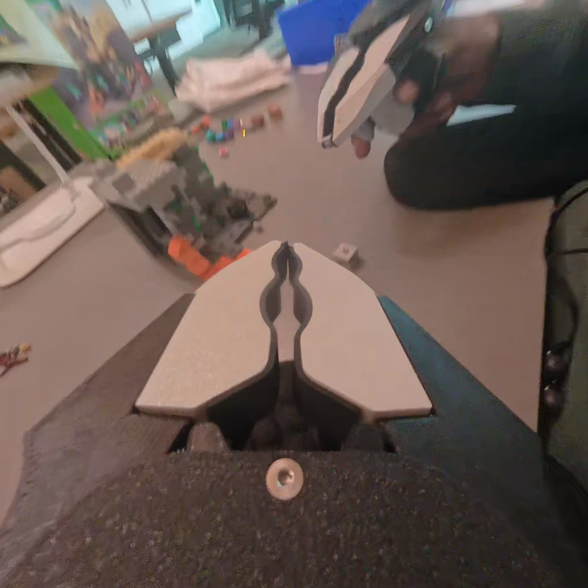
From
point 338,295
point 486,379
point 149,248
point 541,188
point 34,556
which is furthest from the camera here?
point 149,248

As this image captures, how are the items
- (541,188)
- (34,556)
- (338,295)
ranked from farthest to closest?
(541,188), (338,295), (34,556)

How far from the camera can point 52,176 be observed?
2582mm

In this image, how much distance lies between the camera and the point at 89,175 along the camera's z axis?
545 millimetres

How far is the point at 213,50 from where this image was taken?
4.21 metres

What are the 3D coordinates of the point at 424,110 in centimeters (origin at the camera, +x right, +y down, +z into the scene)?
(11.0, -15.7, 24.9)

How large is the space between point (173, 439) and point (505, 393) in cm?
18.6

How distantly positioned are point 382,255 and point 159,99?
24.70 inches

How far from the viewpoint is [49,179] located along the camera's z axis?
2.53m

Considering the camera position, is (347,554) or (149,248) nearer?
(347,554)

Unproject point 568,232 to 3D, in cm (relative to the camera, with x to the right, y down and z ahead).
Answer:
(18.9, -4.4, 21.2)

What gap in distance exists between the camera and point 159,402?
6.6 centimetres

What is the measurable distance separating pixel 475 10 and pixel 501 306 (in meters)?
0.77

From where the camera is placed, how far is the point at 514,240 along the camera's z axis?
23.5 centimetres

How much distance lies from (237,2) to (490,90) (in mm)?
3824

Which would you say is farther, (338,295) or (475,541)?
(338,295)

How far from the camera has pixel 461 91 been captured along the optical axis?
24.9 cm

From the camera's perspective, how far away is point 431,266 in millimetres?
240

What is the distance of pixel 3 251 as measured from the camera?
16.99 inches

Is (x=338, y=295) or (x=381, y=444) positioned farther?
(x=338, y=295)

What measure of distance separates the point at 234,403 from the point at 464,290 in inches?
8.12

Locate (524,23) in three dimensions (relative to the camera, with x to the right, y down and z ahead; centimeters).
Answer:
(17.7, -20.9, 22.0)

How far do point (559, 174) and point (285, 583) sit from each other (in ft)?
1.05
